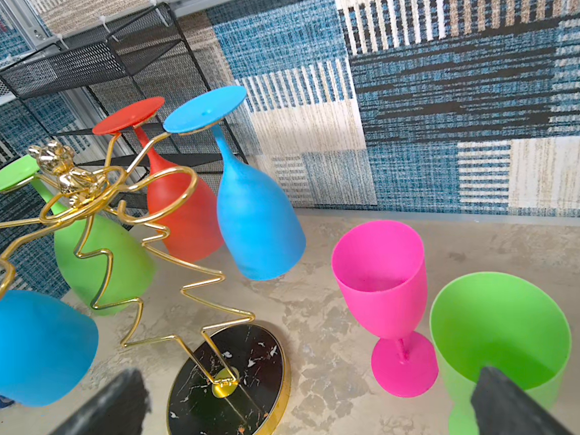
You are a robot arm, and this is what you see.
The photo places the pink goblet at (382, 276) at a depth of 35.7 cm.
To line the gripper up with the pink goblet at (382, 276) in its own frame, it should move 7.9 cm right and 14.2 cm down.
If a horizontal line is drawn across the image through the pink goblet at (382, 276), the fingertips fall below it.
